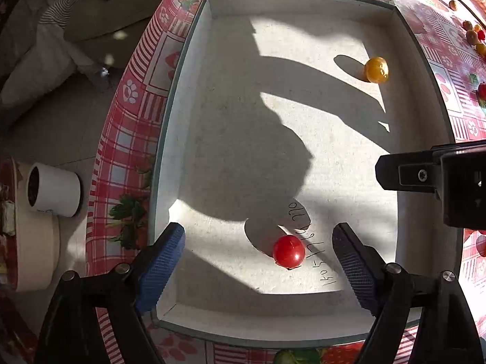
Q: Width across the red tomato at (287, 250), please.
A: 1.9 cm.
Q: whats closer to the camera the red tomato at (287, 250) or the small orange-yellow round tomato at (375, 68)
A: The red tomato.
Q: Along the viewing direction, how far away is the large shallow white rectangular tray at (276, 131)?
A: 15.5 cm.
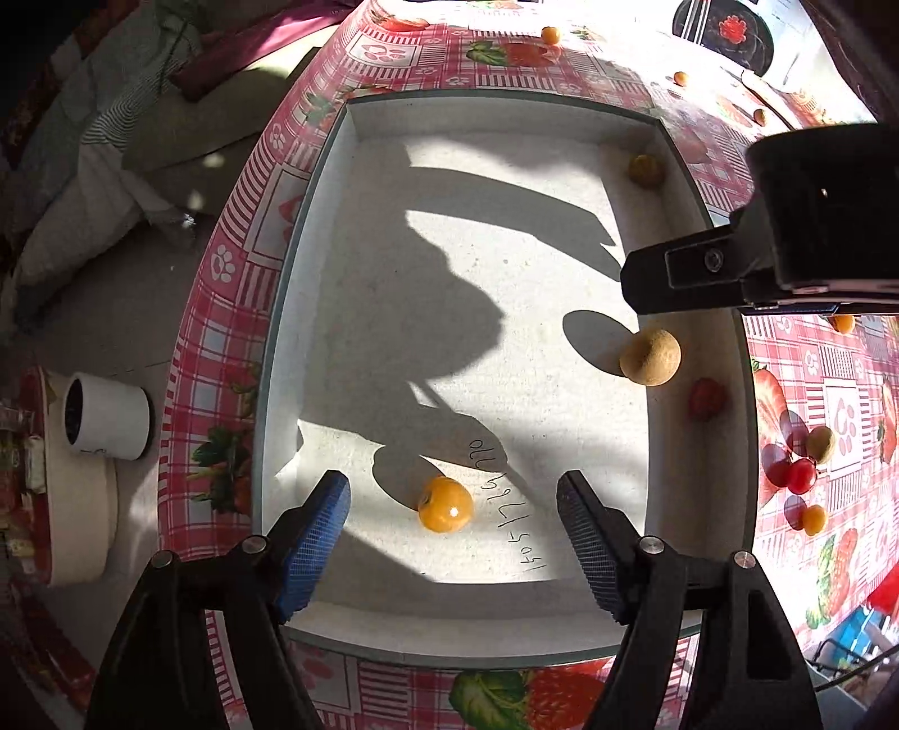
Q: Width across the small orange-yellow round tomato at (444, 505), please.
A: 2.1 cm.
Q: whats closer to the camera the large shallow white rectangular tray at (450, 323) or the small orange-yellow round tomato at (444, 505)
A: The small orange-yellow round tomato.
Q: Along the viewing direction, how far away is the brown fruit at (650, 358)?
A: 12.8 cm.
